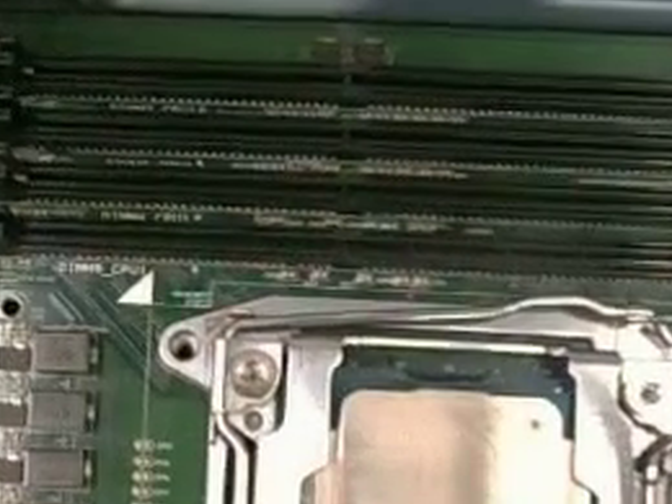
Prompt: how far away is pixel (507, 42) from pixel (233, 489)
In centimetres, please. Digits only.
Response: 9.6

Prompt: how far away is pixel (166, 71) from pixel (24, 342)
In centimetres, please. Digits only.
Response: 5.6

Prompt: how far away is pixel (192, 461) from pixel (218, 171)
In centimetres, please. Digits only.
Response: 5.3

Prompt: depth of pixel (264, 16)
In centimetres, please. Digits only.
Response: 19.9

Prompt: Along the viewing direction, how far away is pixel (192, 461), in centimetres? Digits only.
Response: 17.8

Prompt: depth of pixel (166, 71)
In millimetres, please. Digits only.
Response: 192

